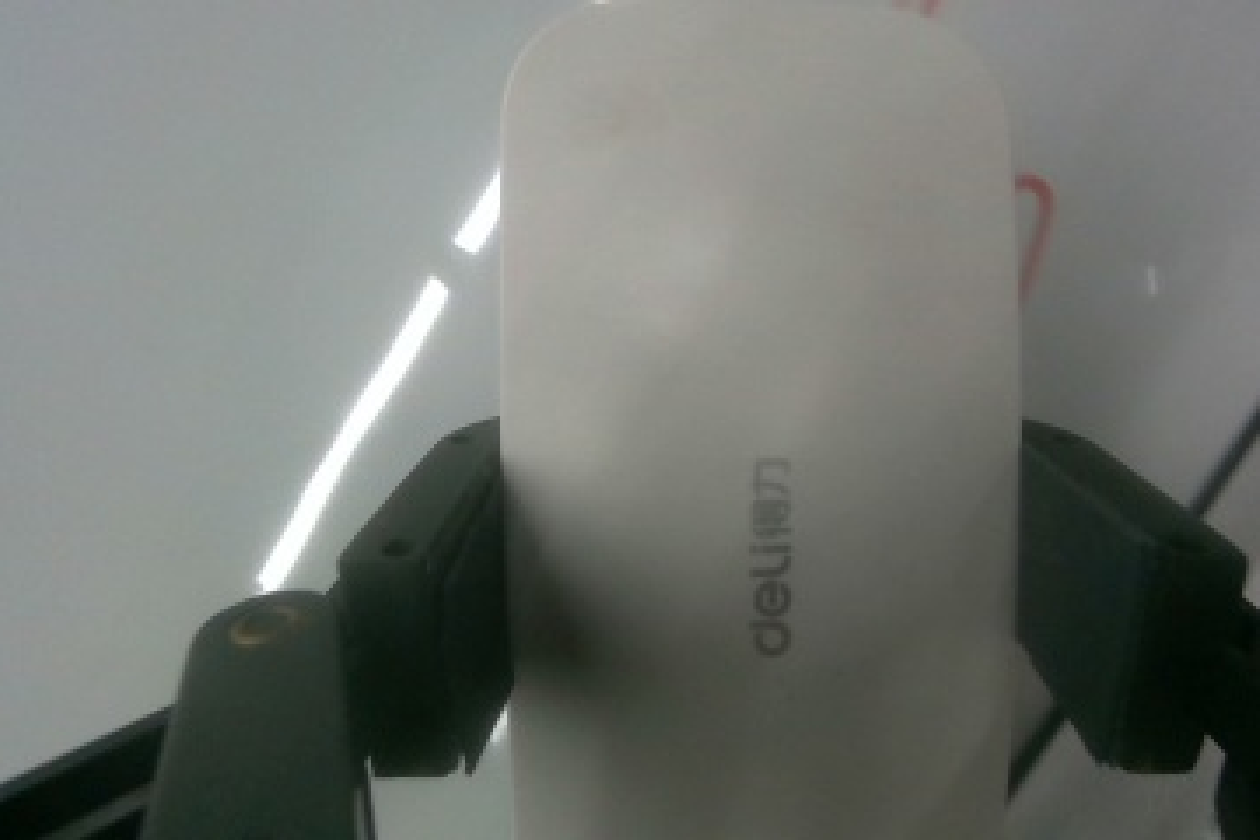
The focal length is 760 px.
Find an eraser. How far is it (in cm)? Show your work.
Pixel: (757, 439)
Opposite edges: (502, 420), (1016, 420)
Span in pixels = 1016 - 502 = 514 px
Real span ≈ 5.9 cm
Distance = focal length · real span / span in pixels = 760 · 5.9 / 514 = 8.7 cm
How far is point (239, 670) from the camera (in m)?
0.060
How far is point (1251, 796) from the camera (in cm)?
6.1
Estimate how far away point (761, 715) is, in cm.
8.7
